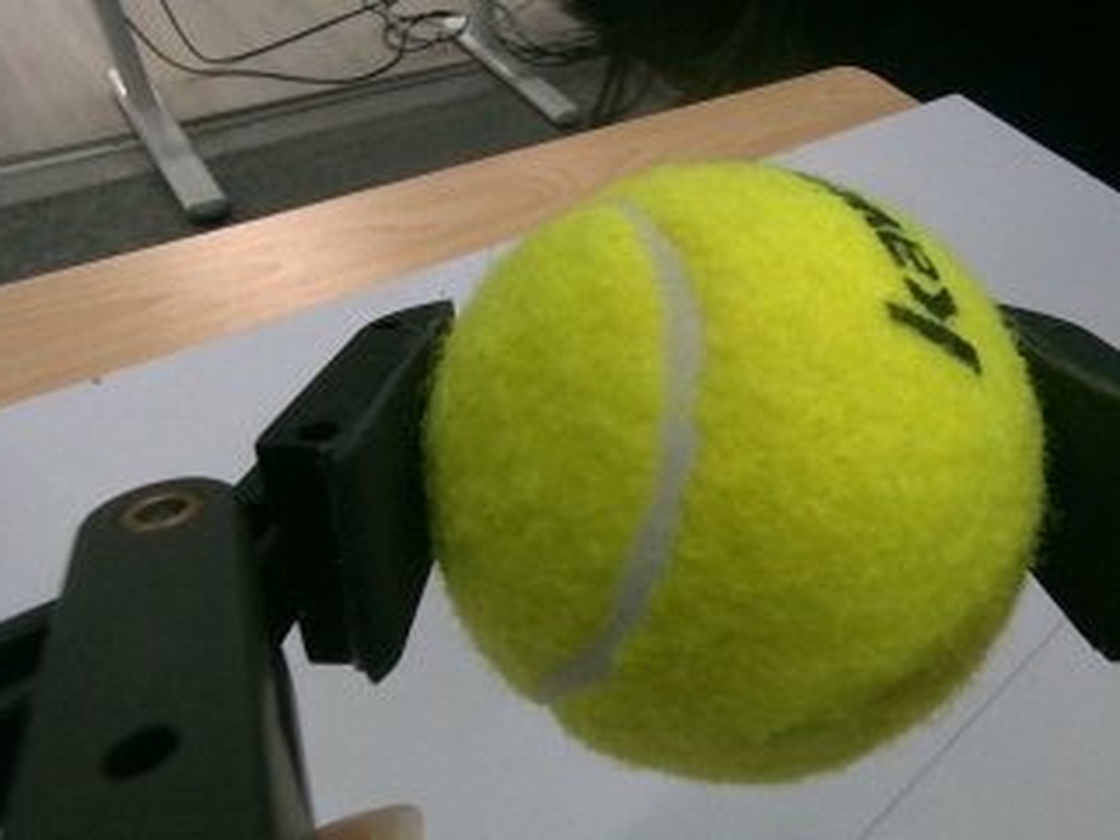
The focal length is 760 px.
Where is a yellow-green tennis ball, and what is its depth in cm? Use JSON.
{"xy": [740, 491], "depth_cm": 6.5}
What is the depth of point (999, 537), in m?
0.07
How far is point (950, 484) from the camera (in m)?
0.07
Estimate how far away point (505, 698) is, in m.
0.24
